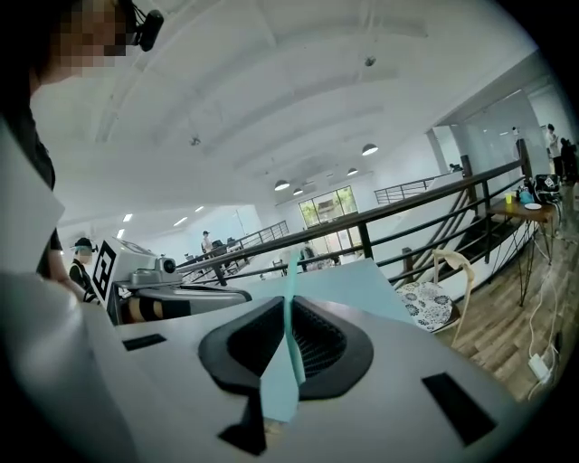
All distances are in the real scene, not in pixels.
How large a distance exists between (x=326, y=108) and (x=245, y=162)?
3.021 m

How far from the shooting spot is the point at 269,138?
3608mm

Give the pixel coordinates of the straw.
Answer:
[282, 380]

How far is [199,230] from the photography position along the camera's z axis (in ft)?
19.474

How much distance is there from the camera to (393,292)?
0.454 m

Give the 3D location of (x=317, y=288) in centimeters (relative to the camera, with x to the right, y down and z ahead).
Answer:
(16.4, 33.3, 71.9)

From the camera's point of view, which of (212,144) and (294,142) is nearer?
(212,144)

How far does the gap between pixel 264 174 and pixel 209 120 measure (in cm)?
327.1

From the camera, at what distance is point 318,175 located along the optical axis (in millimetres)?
6030

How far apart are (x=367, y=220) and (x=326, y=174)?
5785 mm

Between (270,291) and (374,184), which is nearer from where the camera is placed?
(270,291)

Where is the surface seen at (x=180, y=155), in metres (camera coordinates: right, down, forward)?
(-2.618, -1.822, 2.578)

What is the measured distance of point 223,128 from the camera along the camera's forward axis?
103.22 inches

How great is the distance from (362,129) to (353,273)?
18.613 feet

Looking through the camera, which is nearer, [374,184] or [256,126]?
[256,126]

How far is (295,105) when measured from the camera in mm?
2600

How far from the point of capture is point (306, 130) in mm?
3689

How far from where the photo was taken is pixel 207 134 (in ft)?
8.313
